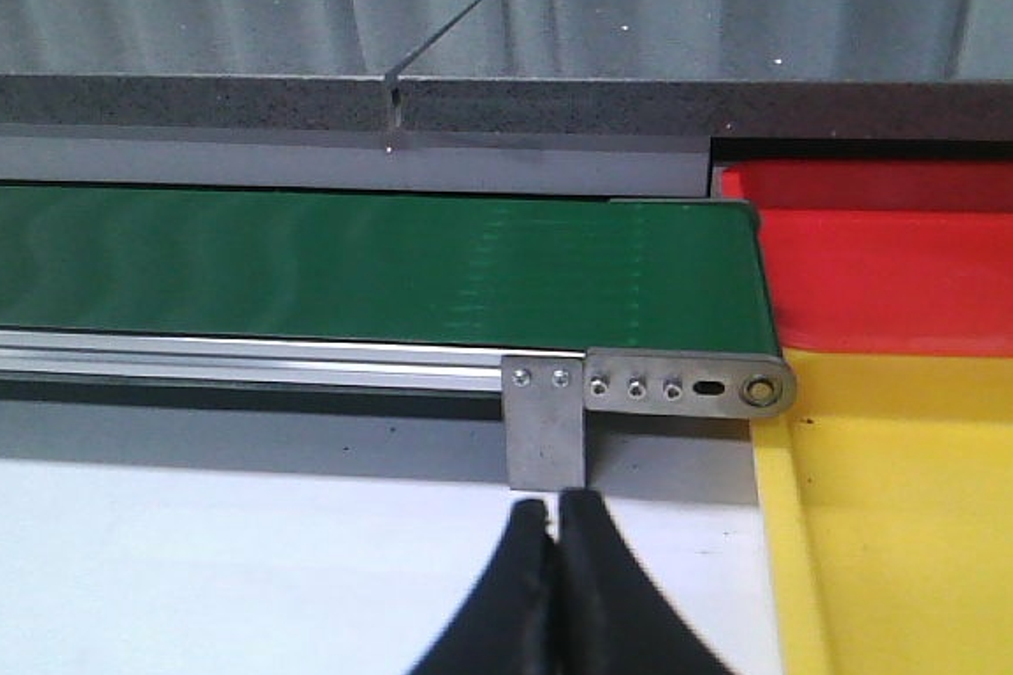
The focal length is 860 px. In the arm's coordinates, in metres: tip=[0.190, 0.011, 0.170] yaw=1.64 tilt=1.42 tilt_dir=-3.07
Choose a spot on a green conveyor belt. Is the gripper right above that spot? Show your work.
Green conveyor belt: at (396, 268)
Spot straight below the gripper: below the picture
Offset right in the picture ~ -0.081 m
Offset up in the picture ~ 0.280 m
Picture right, in the arm's axes = (cos(yaw), sin(yaw)) = (cos(1.64), sin(1.64)) = (-0.069, 0.998)
Picture up, in the arm's axes = (-sin(yaw), cos(yaw)) = (-0.998, -0.069)
Move = offset right * picture right + offset up * picture up = -0.081 * (-0.069, 0.998) + 0.280 * (-0.998, -0.069) = (-0.274, -0.100) m
Goal = tip + move = (0.190, 0.011) + (-0.274, -0.100) = (-0.084, -0.089) m
Distance to move = sqrt((-0.274)**2 + (-0.100)**2) = 0.292 m
Lined up (within 0.02 m)? 0.292 >= 0.02, so no
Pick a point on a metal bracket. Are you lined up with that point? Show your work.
Metal bracket: at (544, 408)
Spot straight below the gripper: below the picture
Offset right in the picture ~ -0.013 m
Offset up in the picture ~ 0.203 m
Picture right, in the arm's axes = (cos(yaw), sin(yaw)) = (cos(1.64), sin(1.64)) = (-0.069, 0.998)
Picture up, in the arm's axes = (-sin(yaw), cos(yaw)) = (-0.998, -0.069)
Move = offset right * picture right + offset up * picture up = -0.013 * (-0.069, 0.998) + 0.203 * (-0.998, -0.069) = (-0.202, -0.027) m
Goal = tip + move = (0.190, 0.011) + (-0.202, -0.027) = (-0.012, -0.016) m
Distance to move = sqrt((-0.202)**2 + (-0.027)**2) = 0.204 m
Lined up (within 0.02 m)? 0.204 >= 0.02, so no
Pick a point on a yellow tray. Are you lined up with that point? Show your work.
Yellow tray: at (938, 491)
Spot straight below the gripper: below the picture
Offset right in the picture ~ 0.147 m
Offset up in the picture ~ 0.196 m
Picture right, in the arm's axes = (cos(yaw), sin(yaw)) = (cos(1.64), sin(1.64)) = (-0.069, 0.998)
Picture up, in the arm's axes = (-sin(yaw), cos(yaw)) = (-0.998, -0.069)
Move = offset right * picture right + offset up * picture up = 0.147 * (-0.069, 0.998) + 0.196 * (-0.998, -0.069) = (-0.206, 0.133) m
Goal = tip + move = (0.190, 0.011) + (-0.206, 0.133) = (-0.016, 0.144) m
Distance to move = sqrt((-0.206)**2 + 0.133**2) = 0.245 m
Lined up (within 0.02 m)? 0.245 >= 0.02, so no
